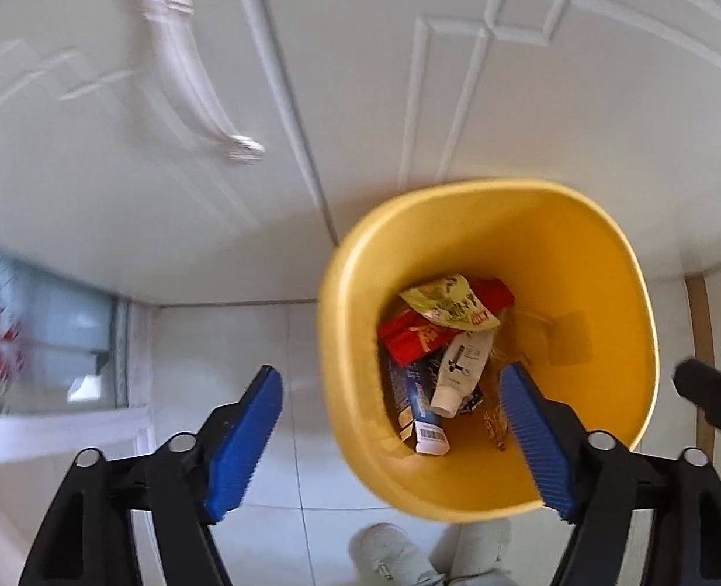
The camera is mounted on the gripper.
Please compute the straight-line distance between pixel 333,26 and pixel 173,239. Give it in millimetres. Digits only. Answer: 274
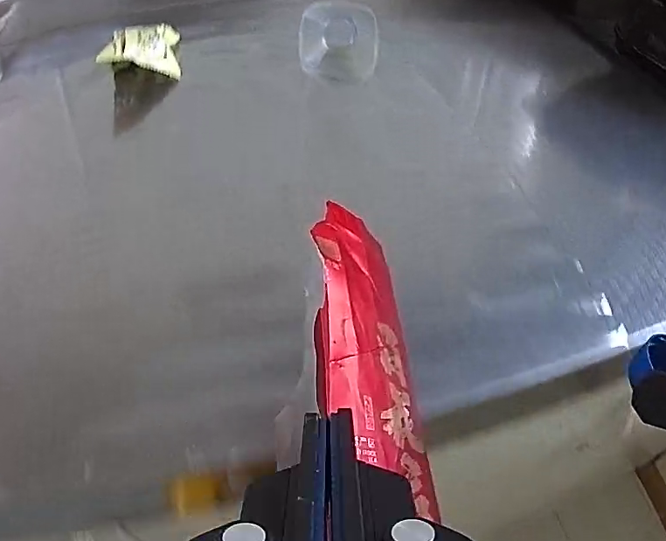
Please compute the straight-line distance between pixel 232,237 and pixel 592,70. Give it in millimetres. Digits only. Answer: 421
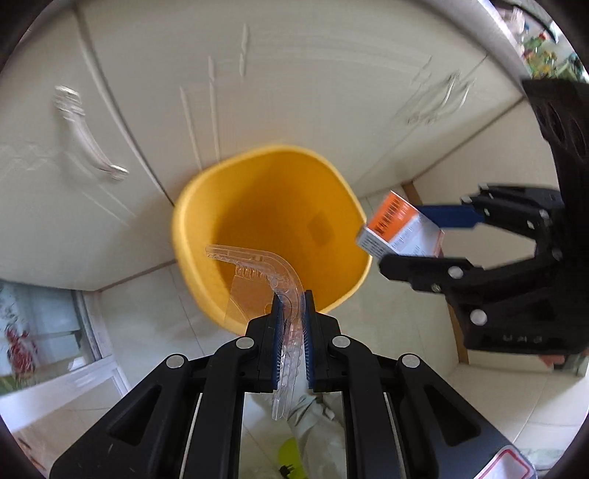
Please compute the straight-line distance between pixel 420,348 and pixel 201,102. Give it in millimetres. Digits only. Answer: 1063
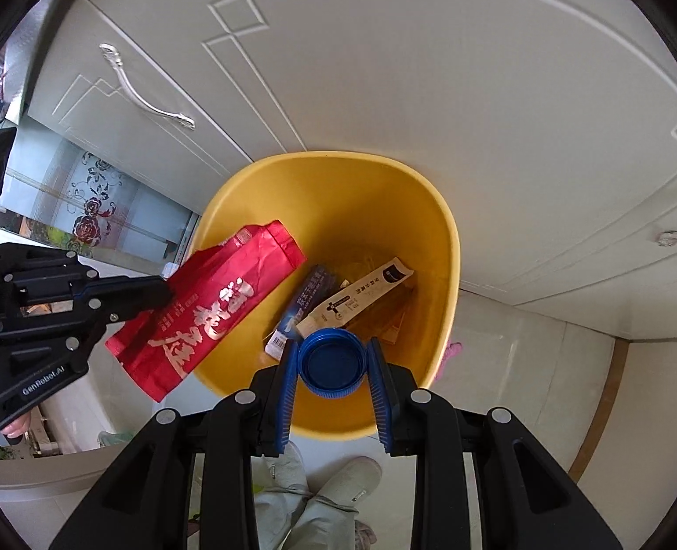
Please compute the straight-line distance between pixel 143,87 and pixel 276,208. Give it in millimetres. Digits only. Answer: 194
